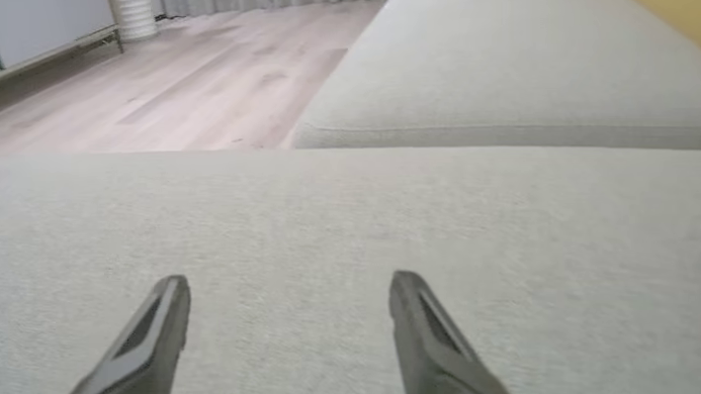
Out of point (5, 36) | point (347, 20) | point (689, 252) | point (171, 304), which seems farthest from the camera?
point (347, 20)

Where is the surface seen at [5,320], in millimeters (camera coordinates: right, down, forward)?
(-212, 75, 275)

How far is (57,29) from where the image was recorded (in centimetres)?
244.3

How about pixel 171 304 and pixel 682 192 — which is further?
pixel 682 192

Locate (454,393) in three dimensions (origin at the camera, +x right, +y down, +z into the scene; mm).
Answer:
(17, 31, 79)

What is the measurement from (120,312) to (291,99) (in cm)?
164.8

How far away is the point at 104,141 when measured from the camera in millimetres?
1661

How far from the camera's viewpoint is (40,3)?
2337mm

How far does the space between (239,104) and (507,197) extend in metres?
1.63

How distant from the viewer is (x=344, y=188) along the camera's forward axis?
1.272 ft

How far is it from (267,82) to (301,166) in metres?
1.74

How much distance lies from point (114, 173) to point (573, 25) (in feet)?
2.35

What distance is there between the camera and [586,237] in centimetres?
30.9

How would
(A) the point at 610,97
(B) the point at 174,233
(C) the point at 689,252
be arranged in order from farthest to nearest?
(A) the point at 610,97 > (B) the point at 174,233 > (C) the point at 689,252

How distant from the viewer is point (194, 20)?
12.092 ft

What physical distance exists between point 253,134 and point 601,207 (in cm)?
134.4

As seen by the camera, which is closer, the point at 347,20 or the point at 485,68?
the point at 485,68

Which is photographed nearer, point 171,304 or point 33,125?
point 171,304

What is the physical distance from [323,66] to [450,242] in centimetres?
201.4

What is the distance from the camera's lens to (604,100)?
0.60m

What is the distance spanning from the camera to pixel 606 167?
40.0cm

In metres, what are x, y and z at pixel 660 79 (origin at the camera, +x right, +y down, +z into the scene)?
(0.356, -0.134, 0.635)

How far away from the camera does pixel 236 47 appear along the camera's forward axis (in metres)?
2.73
